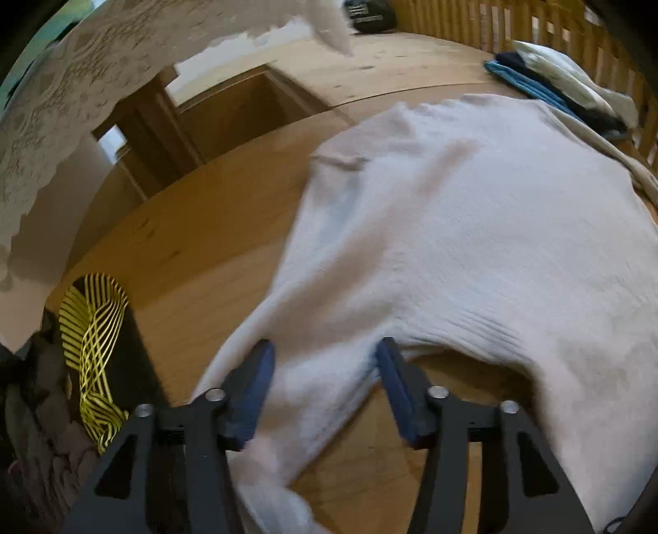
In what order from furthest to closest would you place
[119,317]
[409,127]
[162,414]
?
[409,127] → [119,317] → [162,414]

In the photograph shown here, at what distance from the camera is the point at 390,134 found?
0.221 m

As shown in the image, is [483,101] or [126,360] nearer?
[126,360]

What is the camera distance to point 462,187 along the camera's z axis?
0.569ft

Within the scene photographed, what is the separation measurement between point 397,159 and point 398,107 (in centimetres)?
11.2

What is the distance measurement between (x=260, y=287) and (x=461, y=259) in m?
0.140

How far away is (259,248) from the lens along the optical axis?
0.654 ft

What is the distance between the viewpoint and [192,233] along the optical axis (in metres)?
0.233

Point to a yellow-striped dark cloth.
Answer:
(94, 352)

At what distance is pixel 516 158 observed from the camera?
181 millimetres

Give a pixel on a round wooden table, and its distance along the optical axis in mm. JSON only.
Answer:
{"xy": [198, 230], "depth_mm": 232}

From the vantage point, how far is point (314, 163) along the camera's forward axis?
0.221 metres

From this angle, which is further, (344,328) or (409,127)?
(409,127)

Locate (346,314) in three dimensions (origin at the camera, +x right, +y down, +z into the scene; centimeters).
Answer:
(1.1, 2.0, 13.9)

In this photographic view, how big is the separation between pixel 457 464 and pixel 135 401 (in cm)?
19.6

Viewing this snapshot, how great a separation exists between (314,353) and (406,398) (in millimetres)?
68

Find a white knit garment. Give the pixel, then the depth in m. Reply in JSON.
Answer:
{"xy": [472, 230], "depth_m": 0.153}

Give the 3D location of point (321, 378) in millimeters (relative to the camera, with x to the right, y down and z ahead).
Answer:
(-2, 53, 126)

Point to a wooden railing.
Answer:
(534,25)

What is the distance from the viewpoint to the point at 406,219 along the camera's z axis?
0.539 ft

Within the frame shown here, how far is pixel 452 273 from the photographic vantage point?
14.1cm
